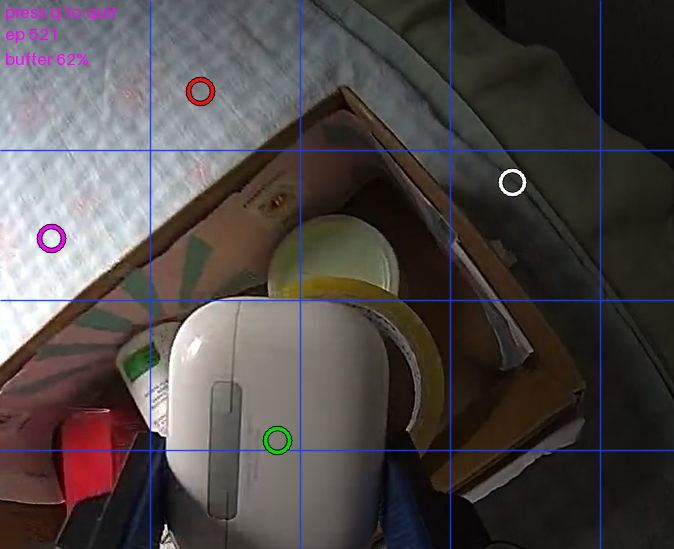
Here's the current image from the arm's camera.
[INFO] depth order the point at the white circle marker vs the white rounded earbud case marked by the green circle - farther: point at the white circle marker
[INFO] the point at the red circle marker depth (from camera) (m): 0.39
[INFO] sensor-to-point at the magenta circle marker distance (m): 0.40
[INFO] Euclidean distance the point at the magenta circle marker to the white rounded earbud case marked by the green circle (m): 0.36
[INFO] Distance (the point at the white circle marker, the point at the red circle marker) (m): 0.22
